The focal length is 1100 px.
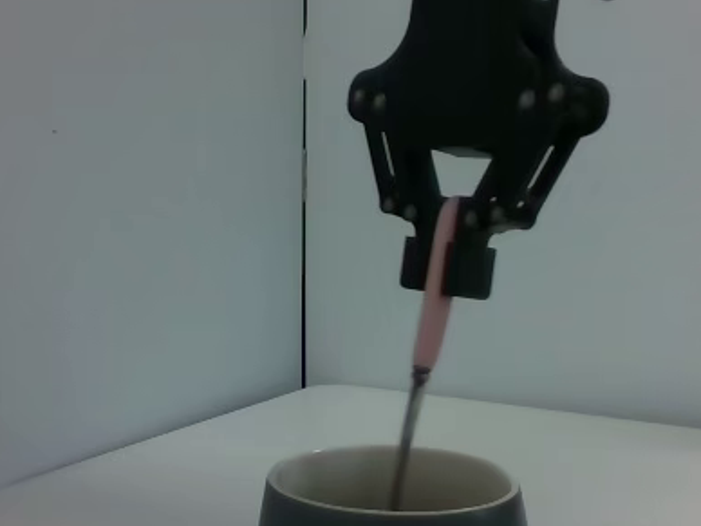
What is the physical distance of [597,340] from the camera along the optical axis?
2.844 ft

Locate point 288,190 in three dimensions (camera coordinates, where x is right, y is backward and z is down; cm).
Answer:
(-5.3, -93.4, -6.2)

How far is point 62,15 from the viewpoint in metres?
0.671

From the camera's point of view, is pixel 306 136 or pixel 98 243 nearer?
pixel 98 243

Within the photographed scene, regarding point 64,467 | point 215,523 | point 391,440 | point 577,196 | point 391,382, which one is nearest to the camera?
point 215,523

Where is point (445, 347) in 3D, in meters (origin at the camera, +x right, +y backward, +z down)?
(0.079, -0.925, 0.071)

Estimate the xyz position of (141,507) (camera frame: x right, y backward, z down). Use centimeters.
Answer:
(-11.8, -61.9, 13.9)

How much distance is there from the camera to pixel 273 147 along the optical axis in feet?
2.988

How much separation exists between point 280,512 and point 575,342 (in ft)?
1.943

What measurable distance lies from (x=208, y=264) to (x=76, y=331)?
154 millimetres

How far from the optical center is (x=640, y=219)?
84.2 centimetres

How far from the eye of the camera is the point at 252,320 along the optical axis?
0.897m

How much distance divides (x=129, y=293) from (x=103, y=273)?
31mm

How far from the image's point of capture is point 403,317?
93.9 cm

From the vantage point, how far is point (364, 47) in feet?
3.044

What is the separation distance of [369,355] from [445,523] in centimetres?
66.0

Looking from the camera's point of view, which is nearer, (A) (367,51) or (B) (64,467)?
(B) (64,467)

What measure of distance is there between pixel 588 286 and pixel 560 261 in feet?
0.093

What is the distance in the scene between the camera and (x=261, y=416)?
0.850m

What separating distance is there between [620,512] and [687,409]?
0.240 metres

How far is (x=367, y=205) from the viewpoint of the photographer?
942 mm

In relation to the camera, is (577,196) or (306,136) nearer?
(577,196)

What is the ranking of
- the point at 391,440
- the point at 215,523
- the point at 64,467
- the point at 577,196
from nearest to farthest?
the point at 215,523 < the point at 64,467 < the point at 391,440 < the point at 577,196
